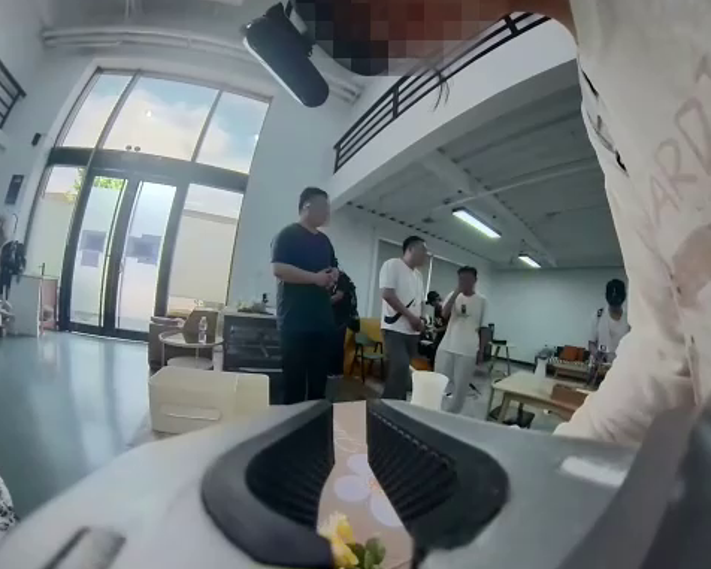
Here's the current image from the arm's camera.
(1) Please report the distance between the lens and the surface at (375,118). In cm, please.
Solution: Maybe 259 cm.
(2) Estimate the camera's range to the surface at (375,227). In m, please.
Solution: About 3.98 m from the camera.
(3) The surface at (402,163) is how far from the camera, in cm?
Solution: Looks like 200 cm.
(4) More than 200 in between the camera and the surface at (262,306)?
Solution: No
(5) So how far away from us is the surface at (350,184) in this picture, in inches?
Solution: 102 in or so.
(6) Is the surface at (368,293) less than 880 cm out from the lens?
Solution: Yes
